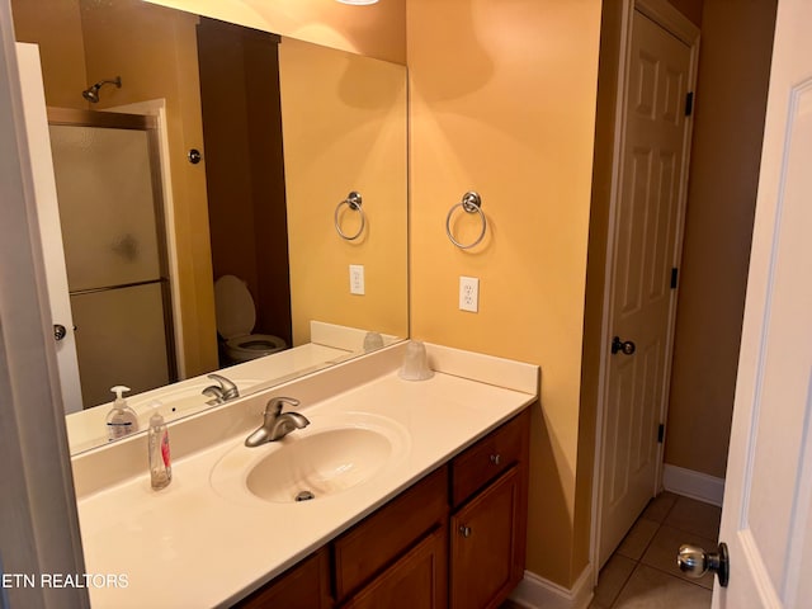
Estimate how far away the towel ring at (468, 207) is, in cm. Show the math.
Endpoints: (467, 191), (467, 250)
Physical size ~ 20.3 cm
Size in the image = 250 - 191 = 59 px
Focal length ~ 560 px
Depth = focal length * physical size / size in the image = 560 * 20.3 / 59 = 192.7 cm
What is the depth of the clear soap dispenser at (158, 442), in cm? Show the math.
Endpoints: (155, 405), (162, 489)
Physical size ~ 19.3 cm
Size in the image = sqrt((162 - 155)**2 + (489 - 405)**2) = 84 px
Depth = focal length * physical size / size in the image = 560 * 19.3 / 84 = 128.7 cm
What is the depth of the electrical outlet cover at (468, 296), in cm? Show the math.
Endpoints: (469, 276), (468, 312)
Physical size ~ 12.5 cm
Size in the image = sqrt((469 - 468)**2 + (312 - 276)**2) = 36 px
Depth = focal length * physical size / size in the image = 560 * 12.5 / 36 = 194.4 cm
